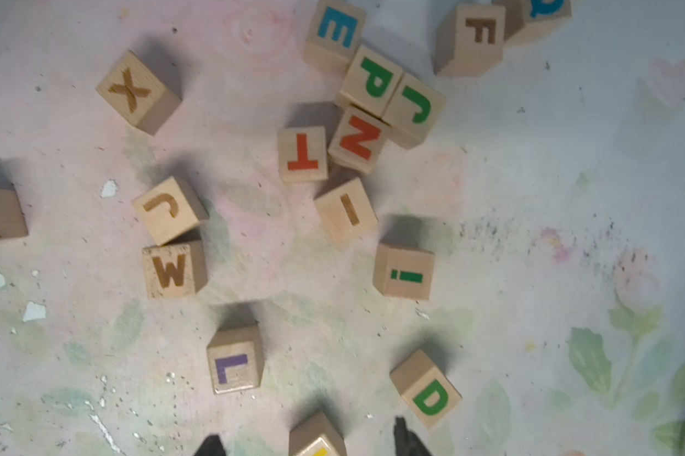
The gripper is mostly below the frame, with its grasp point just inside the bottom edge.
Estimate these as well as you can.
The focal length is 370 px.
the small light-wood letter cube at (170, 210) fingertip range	16.5 cm.
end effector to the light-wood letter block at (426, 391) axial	10.9 cm.
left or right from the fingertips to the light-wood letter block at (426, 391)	Right.
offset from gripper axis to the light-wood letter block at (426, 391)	Right: 7.9 cm, down: 10.2 cm.
